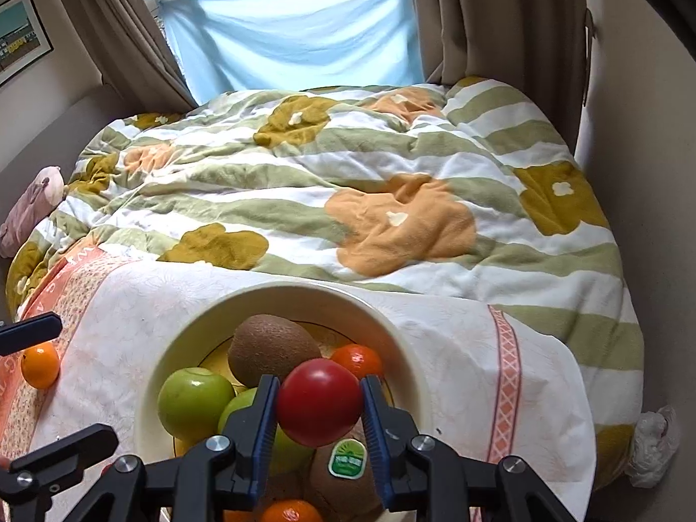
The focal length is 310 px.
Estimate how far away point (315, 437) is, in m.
0.103
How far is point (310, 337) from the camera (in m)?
0.192
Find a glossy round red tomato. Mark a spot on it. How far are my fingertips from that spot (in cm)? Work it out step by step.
Where the fingertips would meet: pixel (320, 392), depth ≈ 12.9 cm
Glossy round red tomato: pixel (320, 400), depth ≈ 10.1 cm
Ahead = object depth - fingertip depth = 10.1 - 12.9 = -2.8 cm
Right of the fingertips ≈ 0.0 cm
Down from the fingertips ≈ -0.5 cm
Distance = sqrt(ahead^2 + right^2 + down^2) = sqrt((-2.8)^2 + 0.0^2 + (-0.5)^2) = 2.8 cm
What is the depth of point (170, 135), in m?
0.990
